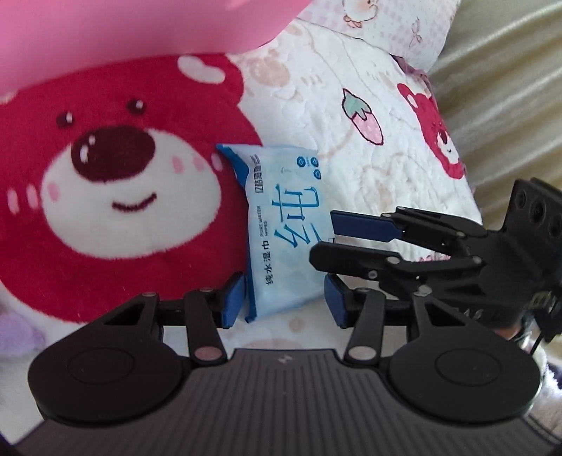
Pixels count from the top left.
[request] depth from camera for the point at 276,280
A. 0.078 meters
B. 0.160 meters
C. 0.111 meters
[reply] B.
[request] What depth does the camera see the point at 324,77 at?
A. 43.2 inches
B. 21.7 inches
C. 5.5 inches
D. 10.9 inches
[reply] D.
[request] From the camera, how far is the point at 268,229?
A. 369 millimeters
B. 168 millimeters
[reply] B.
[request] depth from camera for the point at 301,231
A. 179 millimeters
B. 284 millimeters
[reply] A.
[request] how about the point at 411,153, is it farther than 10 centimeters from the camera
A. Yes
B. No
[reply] A.
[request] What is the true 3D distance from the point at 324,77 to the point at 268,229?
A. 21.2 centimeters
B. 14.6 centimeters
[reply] A.
